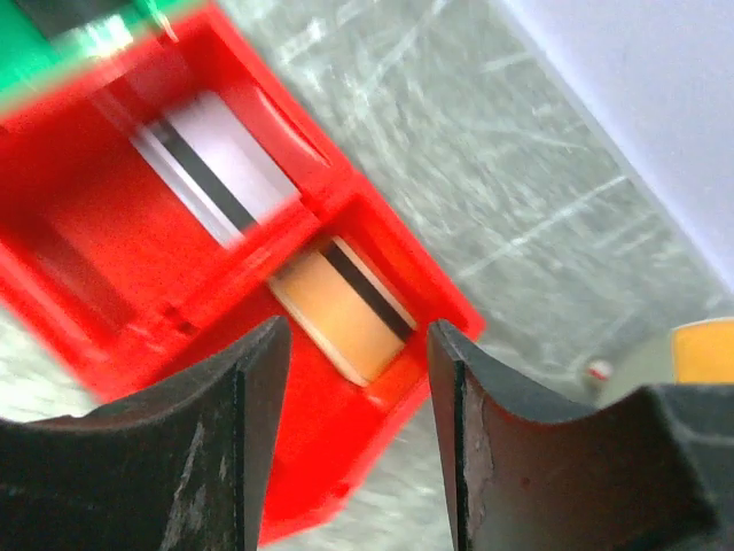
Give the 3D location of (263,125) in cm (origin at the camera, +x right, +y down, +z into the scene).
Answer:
(-7.0, -9.1, 28.0)

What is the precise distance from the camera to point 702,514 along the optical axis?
30mm

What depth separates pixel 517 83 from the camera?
1.344ft

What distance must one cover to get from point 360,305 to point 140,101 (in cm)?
17.9

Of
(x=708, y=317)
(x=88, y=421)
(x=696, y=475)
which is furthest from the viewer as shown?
(x=708, y=317)

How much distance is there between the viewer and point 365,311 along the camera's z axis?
310 mm

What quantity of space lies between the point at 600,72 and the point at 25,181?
455 millimetres

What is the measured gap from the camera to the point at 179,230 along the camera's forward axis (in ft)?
0.953

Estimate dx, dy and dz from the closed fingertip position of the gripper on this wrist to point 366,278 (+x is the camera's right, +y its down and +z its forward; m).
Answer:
(-0.003, -0.013, 0.163)

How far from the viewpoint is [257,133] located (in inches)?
11.53

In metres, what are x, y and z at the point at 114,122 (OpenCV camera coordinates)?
(-0.143, -0.082, 0.244)

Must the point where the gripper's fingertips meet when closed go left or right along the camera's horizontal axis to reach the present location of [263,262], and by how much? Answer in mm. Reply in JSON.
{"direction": "left", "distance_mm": 54}

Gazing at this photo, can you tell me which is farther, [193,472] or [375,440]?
[375,440]

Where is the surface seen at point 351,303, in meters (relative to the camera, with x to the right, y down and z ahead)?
(-0.016, 0.021, 0.308)

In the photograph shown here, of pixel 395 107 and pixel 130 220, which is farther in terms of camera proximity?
pixel 395 107

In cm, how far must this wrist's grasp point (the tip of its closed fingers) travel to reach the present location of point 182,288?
11.3

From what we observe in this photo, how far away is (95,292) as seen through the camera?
27.0 cm

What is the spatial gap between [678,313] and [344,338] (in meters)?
0.329

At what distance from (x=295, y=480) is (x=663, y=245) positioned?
0.394 metres

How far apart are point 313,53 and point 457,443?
335 millimetres

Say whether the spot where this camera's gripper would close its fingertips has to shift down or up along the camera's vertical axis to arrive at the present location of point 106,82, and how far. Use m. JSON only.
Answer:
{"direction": "up", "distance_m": 0.111}

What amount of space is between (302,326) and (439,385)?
19.4cm

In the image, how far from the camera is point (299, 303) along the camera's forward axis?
11.74 inches

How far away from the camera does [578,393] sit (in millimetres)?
372

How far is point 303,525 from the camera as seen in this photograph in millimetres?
230

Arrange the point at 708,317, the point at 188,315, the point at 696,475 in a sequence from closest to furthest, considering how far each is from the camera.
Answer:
1. the point at 696,475
2. the point at 188,315
3. the point at 708,317

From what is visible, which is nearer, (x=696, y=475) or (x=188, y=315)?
(x=696, y=475)
